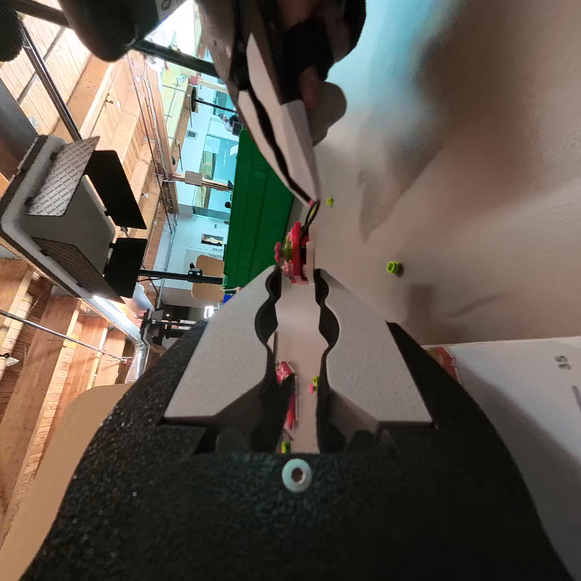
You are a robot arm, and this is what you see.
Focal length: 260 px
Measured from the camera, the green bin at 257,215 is 45.5 cm away.
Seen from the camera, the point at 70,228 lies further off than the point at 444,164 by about 37.8 cm.
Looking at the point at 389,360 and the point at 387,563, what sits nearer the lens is the point at 387,563.
